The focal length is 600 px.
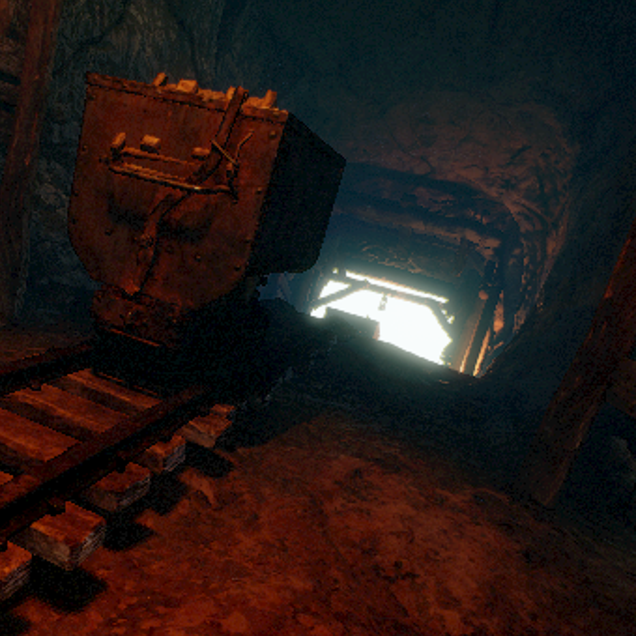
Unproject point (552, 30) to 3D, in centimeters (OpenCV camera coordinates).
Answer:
(272, -340, 849)

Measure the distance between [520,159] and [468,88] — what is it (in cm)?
173

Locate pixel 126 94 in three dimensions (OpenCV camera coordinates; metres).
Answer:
(-0.91, -1.03, 2.82)

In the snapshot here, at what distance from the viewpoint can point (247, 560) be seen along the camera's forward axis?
2.32 metres

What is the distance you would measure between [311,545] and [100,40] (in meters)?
5.52

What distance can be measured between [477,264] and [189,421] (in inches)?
492

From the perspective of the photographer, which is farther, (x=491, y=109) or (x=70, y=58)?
(x=491, y=109)

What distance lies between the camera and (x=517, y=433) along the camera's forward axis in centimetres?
529

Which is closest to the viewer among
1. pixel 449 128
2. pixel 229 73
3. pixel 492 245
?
pixel 229 73

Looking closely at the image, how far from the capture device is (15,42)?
14.5 feet

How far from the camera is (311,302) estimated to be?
1845 cm

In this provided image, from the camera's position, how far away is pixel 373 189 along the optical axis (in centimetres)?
1373

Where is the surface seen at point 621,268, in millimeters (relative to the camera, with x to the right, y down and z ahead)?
(1590, -229, 3672)

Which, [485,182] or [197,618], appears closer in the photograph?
[197,618]

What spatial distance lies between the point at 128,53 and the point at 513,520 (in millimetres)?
5808

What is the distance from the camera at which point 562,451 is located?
3798 millimetres

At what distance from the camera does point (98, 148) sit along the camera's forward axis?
2.88 metres

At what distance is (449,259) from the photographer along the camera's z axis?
15136mm

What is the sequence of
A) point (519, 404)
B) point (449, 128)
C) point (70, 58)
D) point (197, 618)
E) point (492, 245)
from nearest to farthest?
1. point (197, 618)
2. point (70, 58)
3. point (519, 404)
4. point (449, 128)
5. point (492, 245)

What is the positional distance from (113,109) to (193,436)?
1603mm

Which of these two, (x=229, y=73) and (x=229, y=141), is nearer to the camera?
(x=229, y=141)

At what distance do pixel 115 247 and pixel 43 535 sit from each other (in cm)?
164

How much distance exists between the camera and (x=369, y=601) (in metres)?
2.30
